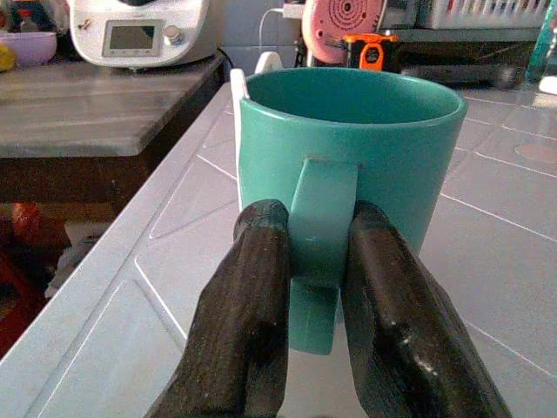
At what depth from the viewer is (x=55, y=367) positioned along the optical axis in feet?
0.483

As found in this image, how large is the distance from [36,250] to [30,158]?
82.7cm

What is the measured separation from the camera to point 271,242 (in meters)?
0.073

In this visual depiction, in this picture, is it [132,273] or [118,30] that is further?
[118,30]

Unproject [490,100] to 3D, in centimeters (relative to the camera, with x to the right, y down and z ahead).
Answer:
(32.0, -15.3, 52.3)

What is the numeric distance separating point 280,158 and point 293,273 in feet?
0.128

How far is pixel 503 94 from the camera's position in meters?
0.554

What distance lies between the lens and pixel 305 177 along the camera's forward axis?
93mm

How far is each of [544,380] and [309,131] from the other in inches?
5.54

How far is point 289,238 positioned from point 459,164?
29.6 centimetres

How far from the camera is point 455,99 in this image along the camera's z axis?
0.442 ft

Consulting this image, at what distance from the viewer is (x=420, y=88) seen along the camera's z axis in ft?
0.519

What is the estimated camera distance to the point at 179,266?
7.98 inches

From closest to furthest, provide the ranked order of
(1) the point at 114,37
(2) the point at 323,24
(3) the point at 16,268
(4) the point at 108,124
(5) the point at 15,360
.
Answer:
(5) the point at 15,360
(4) the point at 108,124
(2) the point at 323,24
(1) the point at 114,37
(3) the point at 16,268

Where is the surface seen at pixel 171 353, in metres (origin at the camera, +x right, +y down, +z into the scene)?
(-0.046, 0.066, 0.152)

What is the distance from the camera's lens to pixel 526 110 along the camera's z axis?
0.476 m

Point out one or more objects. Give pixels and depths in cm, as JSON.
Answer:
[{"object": "mug", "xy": [348, 166], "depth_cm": 9.5}]

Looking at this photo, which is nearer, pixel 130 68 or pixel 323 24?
pixel 323 24
